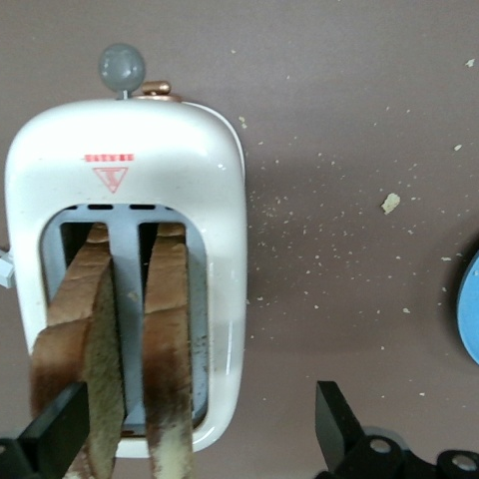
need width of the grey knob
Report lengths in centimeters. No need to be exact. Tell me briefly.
About 2 centimeters across.
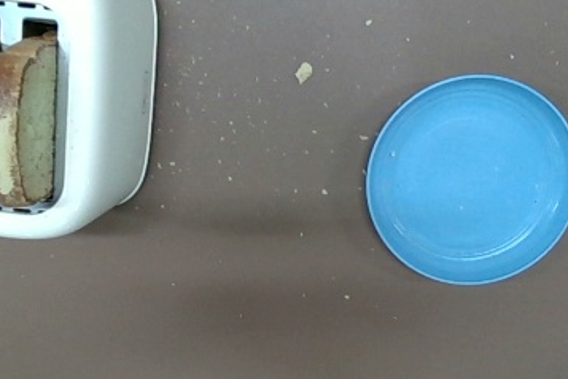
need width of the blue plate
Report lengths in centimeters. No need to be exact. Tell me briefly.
About 20 centimeters across.
